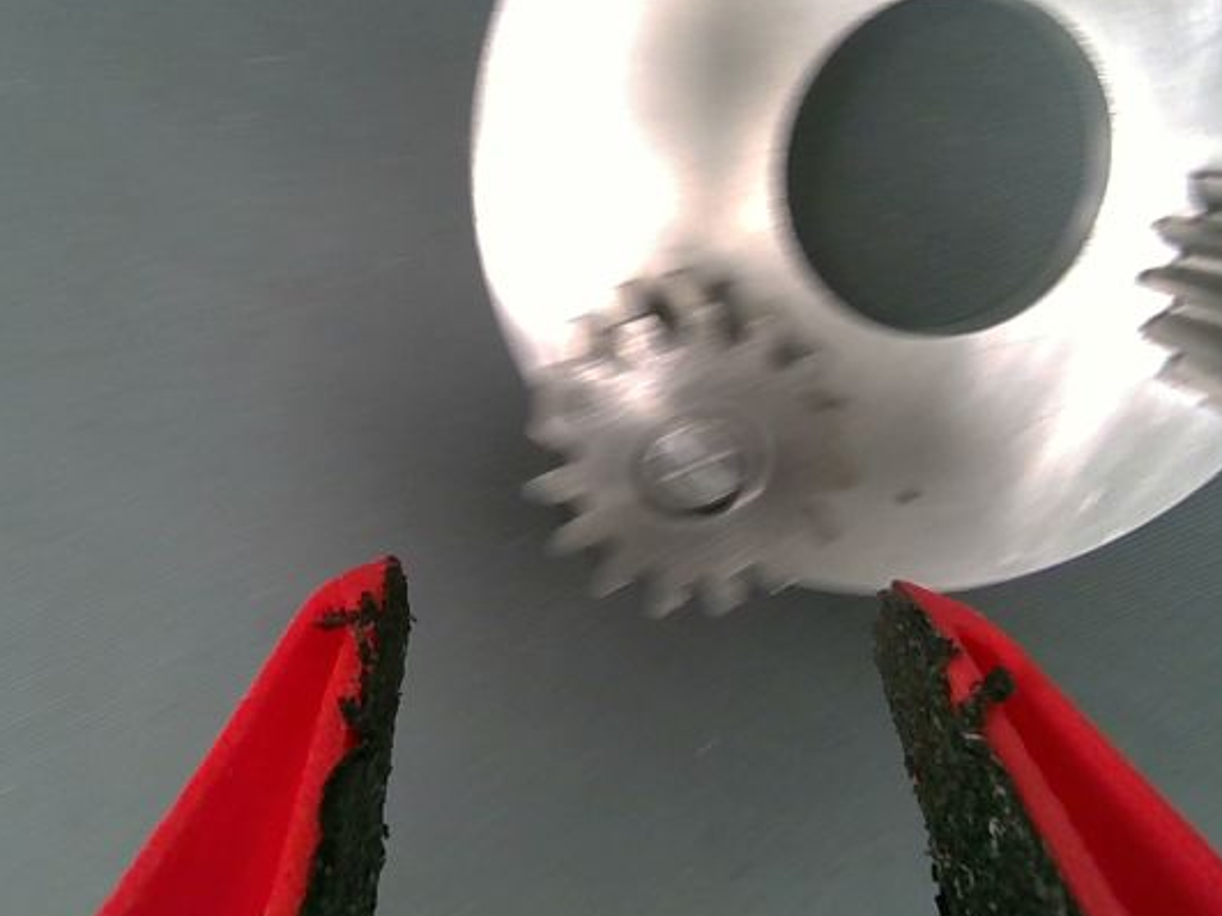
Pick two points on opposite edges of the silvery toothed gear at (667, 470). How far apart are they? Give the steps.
Actual size ~ 4.6 cm
Edges: (589, 549), (795, 343)
Size in the image = sqrt((795 - 589)**2 + (549 - 343)**2) = 291 px
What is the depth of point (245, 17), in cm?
12.9
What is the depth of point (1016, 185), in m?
0.135
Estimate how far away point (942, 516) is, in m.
0.143
